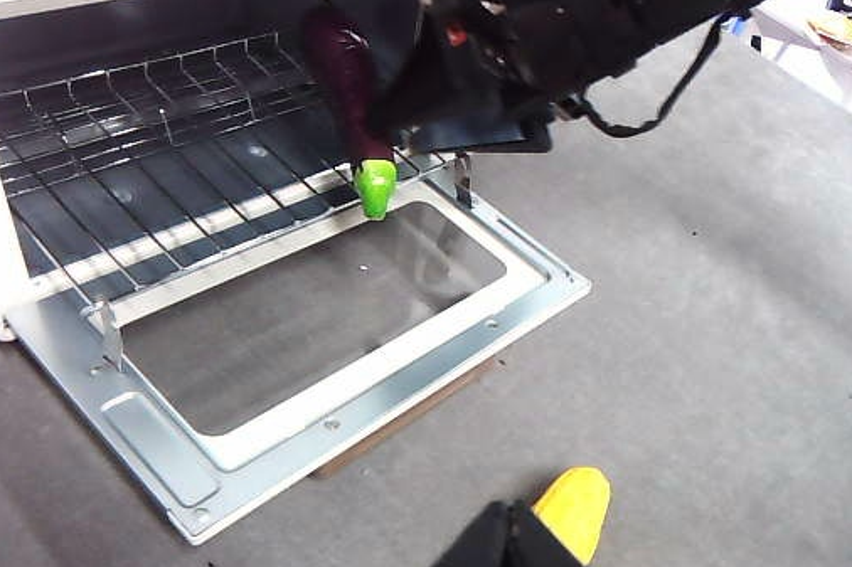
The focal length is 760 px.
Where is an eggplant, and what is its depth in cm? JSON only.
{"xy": [334, 44], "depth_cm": 45.1}
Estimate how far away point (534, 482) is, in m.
0.45
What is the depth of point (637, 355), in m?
0.54
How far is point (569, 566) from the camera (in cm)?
10.3
